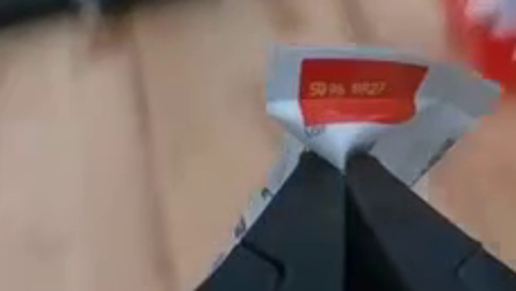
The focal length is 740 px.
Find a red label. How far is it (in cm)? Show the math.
Location: (352, 89)
Endpoints: (300, 92), (415, 92)
Size in the image = 415 - 300 = 115 px
True size: about 1.8 cm
Depth = focal length * true size / size in the image = 740 * 1.8 / 115 = 11.6 cm
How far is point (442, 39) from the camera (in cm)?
46.1
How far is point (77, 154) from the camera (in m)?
0.43
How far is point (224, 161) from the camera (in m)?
0.40
